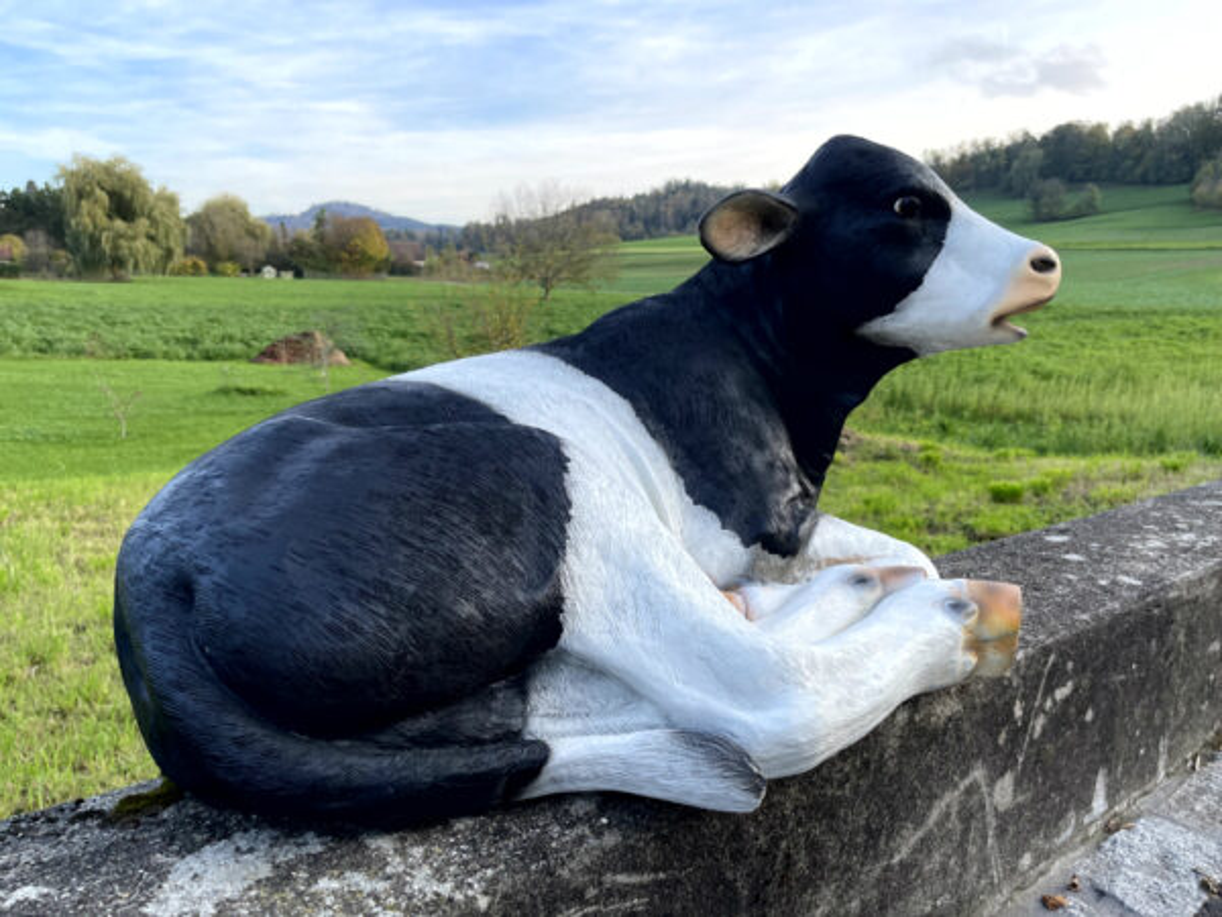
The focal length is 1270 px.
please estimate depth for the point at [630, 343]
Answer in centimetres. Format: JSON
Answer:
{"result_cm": 119.4}
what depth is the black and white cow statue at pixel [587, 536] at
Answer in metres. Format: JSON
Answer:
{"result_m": 1.016}
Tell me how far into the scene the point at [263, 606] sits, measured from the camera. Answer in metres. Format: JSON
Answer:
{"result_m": 0.906}
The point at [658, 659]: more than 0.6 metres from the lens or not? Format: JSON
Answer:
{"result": true}
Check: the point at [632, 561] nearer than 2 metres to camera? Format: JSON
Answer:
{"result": true}
